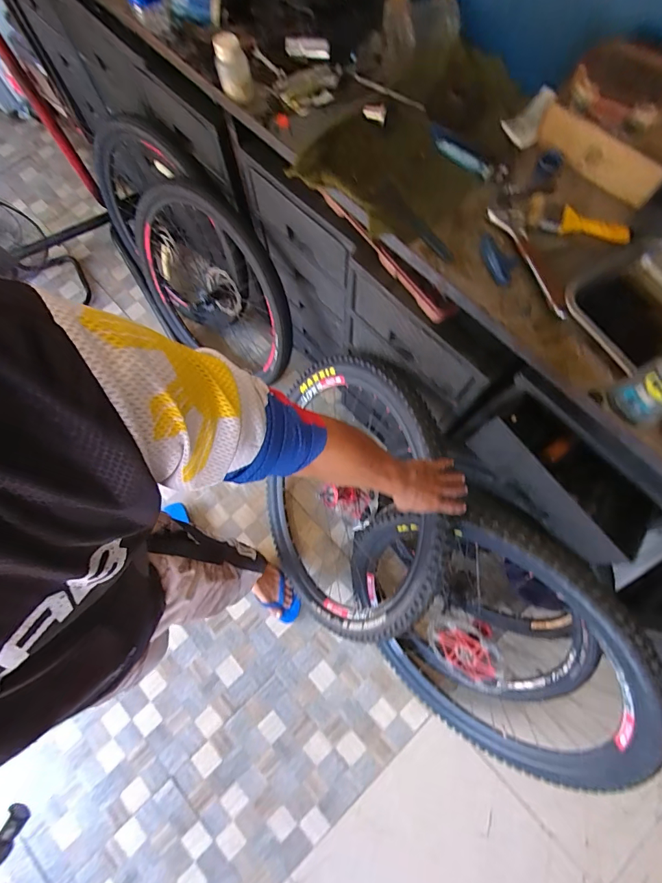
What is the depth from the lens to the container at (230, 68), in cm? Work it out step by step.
Edges: (223, 31), (242, 105)
Actual size across the line of sight: about 13.3 cm
Size in the image = sqrt((242 - 223)^2 + (105 - 31)^2) = 76 px
Focal length: about 410 px
Depth = focal length * actual size / size in the image = 410 * 13.3 / 76 = 71.8 cm
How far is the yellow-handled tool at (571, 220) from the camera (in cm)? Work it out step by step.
Edges: (527, 203), (630, 242)
Actual size across the line of sight: about 18.0 cm
Size in the image = sqrt((630 - 527)^2 + (242 - 203)^2) = 110 px
Depth = focal length * actual size / size in the image = 410 * 18.0 / 110 = 67.1 cm
